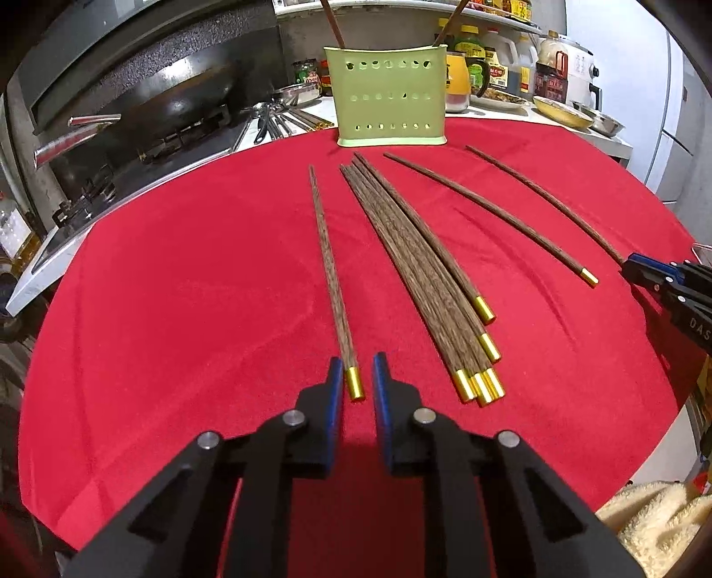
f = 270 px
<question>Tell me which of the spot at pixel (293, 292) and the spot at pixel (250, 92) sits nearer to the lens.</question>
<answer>The spot at pixel (293, 292) is closer.</answer>
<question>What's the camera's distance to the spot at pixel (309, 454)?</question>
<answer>Roughly 6.3 centimetres.</answer>
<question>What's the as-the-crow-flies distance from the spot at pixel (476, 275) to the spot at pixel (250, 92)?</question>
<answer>It comes to 80.2 centimetres.</answer>
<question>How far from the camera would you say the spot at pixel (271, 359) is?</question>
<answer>14.0 centimetres, roughly.</answer>
